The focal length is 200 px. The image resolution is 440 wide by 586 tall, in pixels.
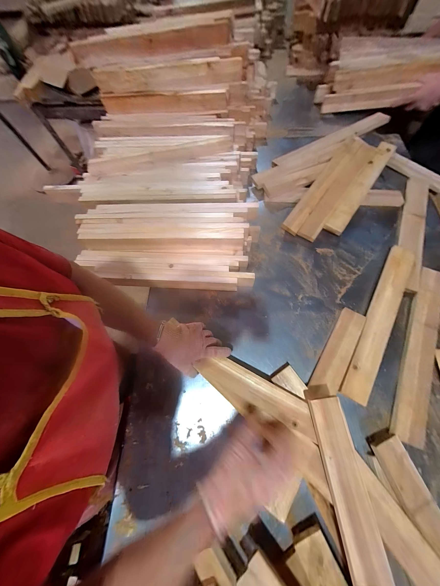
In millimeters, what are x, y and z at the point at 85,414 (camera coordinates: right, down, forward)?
(-148, 133, 216)

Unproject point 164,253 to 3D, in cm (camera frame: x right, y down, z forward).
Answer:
(-17.2, -12.3, 61.1)

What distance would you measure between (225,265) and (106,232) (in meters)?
0.362

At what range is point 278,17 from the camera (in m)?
1.059

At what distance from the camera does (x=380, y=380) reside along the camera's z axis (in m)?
0.515

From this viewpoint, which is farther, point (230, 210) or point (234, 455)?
point (230, 210)

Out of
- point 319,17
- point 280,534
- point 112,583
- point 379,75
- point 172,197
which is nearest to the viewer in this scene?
point 112,583

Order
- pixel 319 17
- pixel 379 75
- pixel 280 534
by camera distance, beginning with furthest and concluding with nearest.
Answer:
pixel 319 17 → pixel 379 75 → pixel 280 534

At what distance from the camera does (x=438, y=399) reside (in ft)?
1.615

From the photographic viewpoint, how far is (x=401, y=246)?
63.0 centimetres

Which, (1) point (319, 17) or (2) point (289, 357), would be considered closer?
(2) point (289, 357)

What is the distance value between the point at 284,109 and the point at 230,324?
3.859 ft

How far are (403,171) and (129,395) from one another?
1.216 metres

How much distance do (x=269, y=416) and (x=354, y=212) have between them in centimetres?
70.6

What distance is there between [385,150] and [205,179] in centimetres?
73.0

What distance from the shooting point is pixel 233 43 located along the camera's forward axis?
2.495ft

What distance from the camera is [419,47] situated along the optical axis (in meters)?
0.792

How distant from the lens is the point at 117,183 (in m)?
0.676

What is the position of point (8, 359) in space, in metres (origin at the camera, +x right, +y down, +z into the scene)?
(-0.191, 0.060, 0.178)

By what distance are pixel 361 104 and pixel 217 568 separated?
1.578m

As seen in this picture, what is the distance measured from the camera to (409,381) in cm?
49.7

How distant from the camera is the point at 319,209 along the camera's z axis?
2.252 feet

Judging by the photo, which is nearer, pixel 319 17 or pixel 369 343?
pixel 369 343
